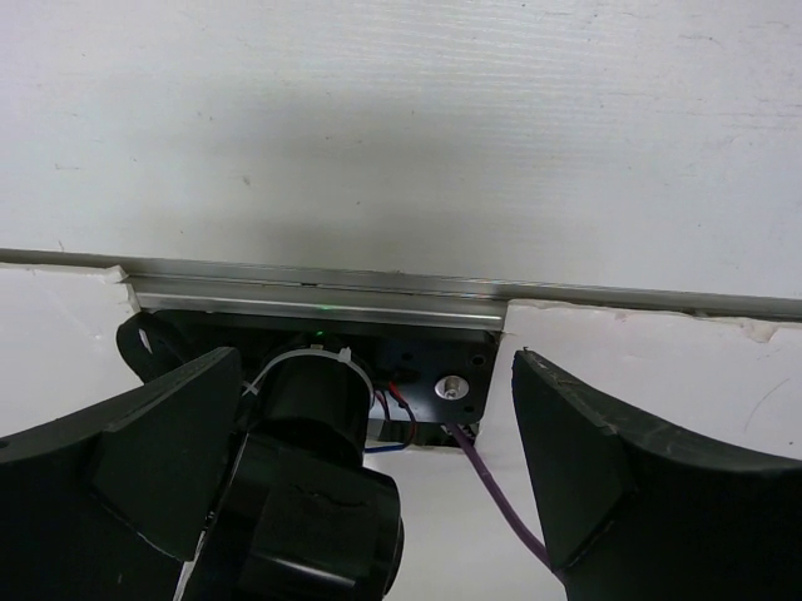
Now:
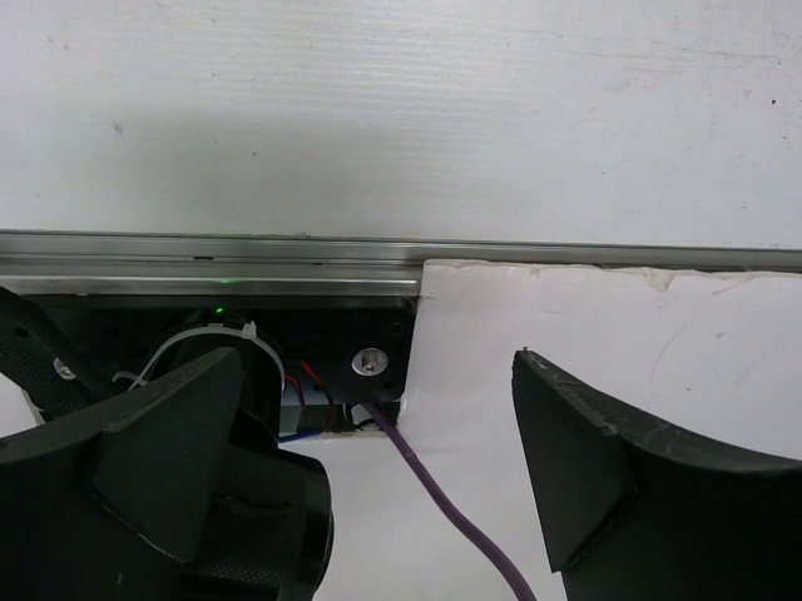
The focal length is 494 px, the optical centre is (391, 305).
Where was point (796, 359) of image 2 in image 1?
out of view
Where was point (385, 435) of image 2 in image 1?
[463, 452]
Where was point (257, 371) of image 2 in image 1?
[349, 391]
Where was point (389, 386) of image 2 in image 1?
[469, 410]
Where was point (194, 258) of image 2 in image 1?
[301, 284]
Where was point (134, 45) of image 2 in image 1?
[264, 115]
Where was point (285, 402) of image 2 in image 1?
[372, 418]
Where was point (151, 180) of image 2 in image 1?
[270, 222]
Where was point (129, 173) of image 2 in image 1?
[253, 216]
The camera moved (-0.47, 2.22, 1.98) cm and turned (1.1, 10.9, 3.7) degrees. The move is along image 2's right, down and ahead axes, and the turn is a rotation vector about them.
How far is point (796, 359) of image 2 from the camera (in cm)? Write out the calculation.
Same point in image 1: out of view, so can't triangulate
Estimated depth ~ 32.5 cm
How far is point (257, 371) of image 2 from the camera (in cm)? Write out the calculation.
Same point in image 1: (349, 391)
Lens distortion: small
With the camera's turn undone = (349, 391) rotated by (-1.1, -10.9, -3.7) degrees = (258, 410)
Disparity in y = 410 - 371 = 39 px
Pixels from centre = 410 - 305 = 105 px
Depth = (focal length * move down - pixels from centre * move ahead) / disparity = (494 * 2.22 - 105 * 1.98) / 39 = (1096.68 - 207.9) / 39 = 888.78 / 39 = 22.8 cm
